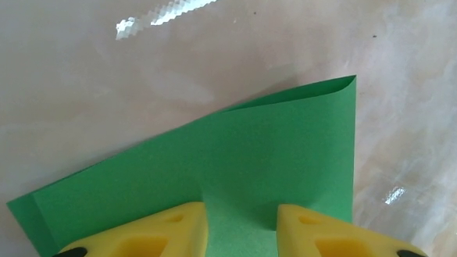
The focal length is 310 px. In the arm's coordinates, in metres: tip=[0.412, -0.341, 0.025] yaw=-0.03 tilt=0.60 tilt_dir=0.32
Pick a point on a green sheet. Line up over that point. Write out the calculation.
Green sheet: at (267, 151)
Going straight down, the gripper lands at: (238, 215)
Error right in the picture ≈ 0.009 m
Error up in the picture ≈ 0.019 m
Picture right, in the arm's axes = (cos(yaw), sin(yaw)) = (cos(-0.03), sin(-0.03)) = (1.000, -0.030)
Picture up, in the arm's axes = (-sin(yaw), cos(yaw)) = (0.030, 1.000)
Move = error right * picture right + error up * picture up = 0.009 * (1.000, -0.030) + 0.019 * (0.030, 1.000) = (0.010, 0.019) m
New position = tip + move = (0.412, -0.341) + (0.010, 0.019) = (0.422, -0.322) m
Distance to move = sqrt(0.010^2 + 0.019^2) = 0.021 m
Lined up already (within 0.02 m)? 0.021 >= 0.02, so no
